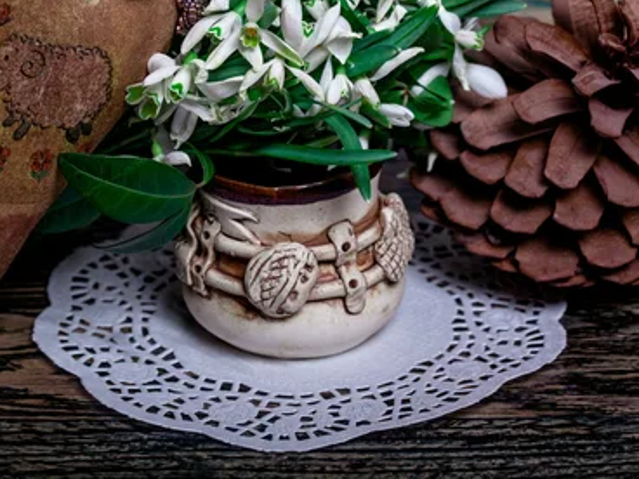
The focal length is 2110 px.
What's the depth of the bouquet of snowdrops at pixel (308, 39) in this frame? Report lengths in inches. 23.4 inches
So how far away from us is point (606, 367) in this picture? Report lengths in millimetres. 625 millimetres
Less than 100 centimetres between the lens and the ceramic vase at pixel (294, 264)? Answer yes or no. yes
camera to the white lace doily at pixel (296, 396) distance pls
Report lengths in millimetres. 616 millimetres
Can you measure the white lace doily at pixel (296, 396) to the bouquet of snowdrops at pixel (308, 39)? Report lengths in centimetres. 10.6 centimetres
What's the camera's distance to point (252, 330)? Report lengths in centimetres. 62.3 centimetres
